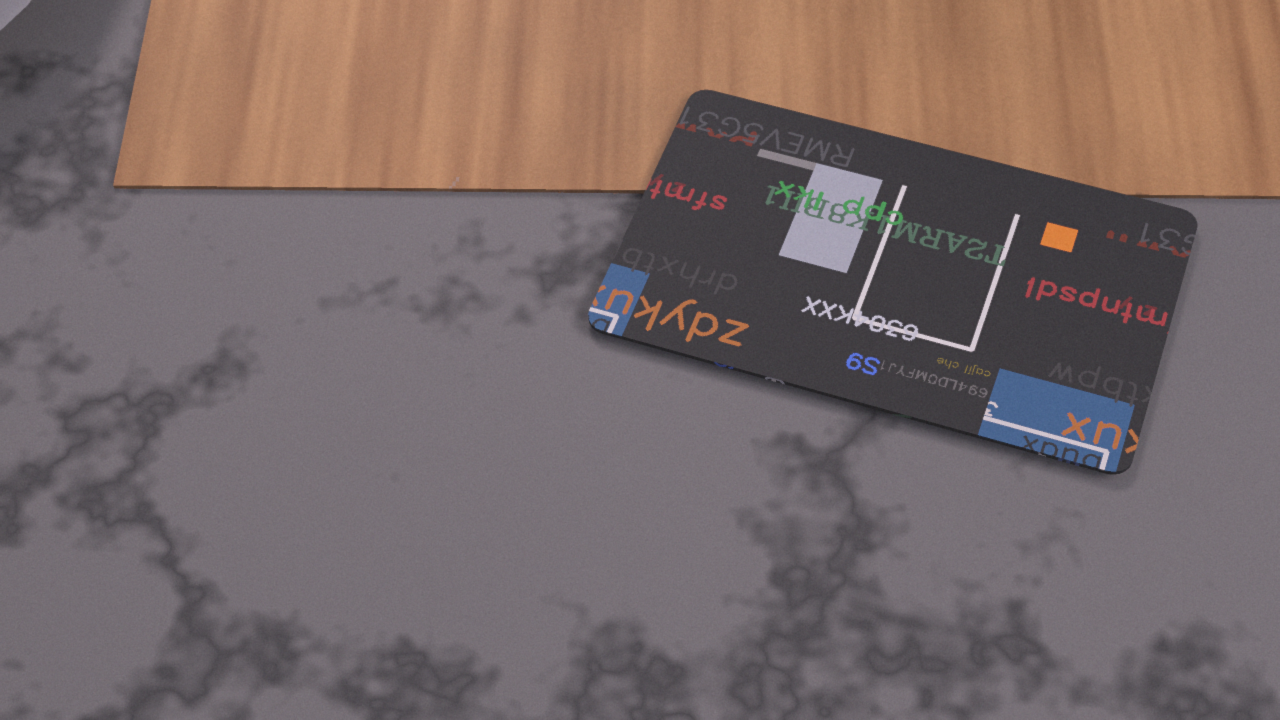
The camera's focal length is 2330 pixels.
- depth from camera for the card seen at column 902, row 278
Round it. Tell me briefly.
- Estimated at 37cm.
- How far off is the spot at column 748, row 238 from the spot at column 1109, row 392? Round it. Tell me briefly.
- roughly 6cm
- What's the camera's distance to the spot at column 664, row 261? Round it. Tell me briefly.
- Roughly 37cm.
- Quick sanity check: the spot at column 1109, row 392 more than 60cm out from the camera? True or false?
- false
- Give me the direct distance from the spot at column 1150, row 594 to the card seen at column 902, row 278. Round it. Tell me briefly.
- roughly 7cm
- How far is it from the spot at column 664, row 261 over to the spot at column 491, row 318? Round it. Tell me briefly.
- That's roughly 3cm.
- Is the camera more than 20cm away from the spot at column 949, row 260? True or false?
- true
